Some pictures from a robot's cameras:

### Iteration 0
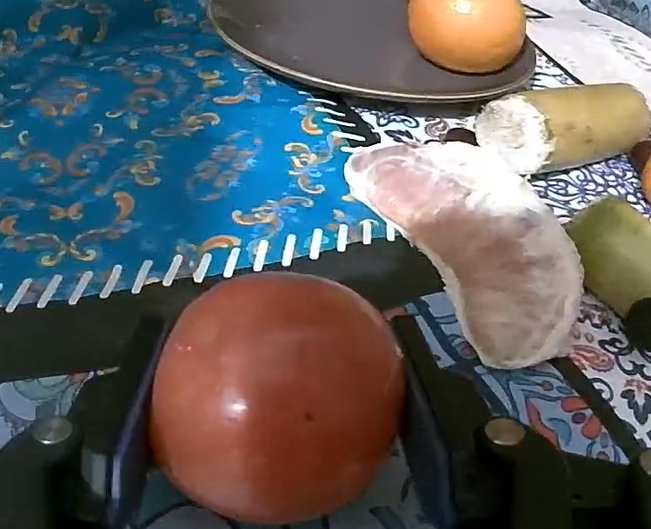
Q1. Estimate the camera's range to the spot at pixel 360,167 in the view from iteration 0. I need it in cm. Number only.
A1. 21.0

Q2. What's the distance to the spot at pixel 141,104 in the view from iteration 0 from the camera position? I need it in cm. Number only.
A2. 23.4


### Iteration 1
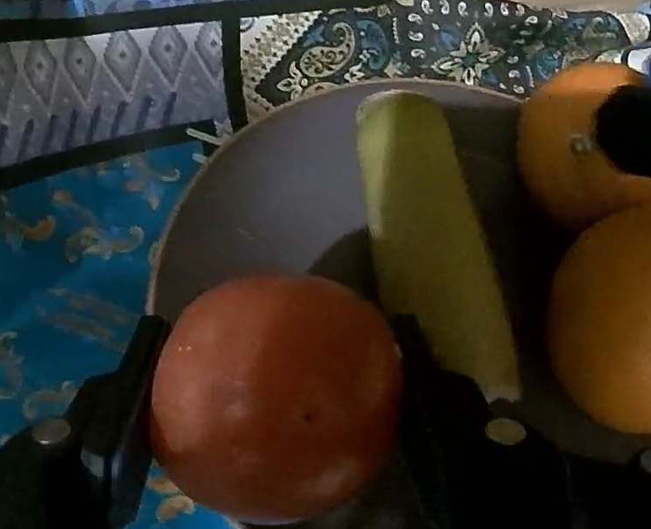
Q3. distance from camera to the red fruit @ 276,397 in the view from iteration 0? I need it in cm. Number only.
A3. 8.2

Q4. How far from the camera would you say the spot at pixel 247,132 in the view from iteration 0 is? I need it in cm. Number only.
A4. 22.8

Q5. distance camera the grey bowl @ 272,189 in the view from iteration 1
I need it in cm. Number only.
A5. 18.2

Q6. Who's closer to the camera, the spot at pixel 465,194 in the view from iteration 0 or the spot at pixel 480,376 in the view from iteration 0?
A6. spot at pixel 480,376 in the view from iteration 0

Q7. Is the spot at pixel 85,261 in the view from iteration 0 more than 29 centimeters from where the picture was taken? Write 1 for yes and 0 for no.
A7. 0

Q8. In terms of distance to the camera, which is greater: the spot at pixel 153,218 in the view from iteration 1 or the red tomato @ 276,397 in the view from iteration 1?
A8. spot at pixel 153,218 in the view from iteration 1

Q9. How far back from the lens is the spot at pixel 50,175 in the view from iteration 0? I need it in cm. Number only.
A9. 19.9

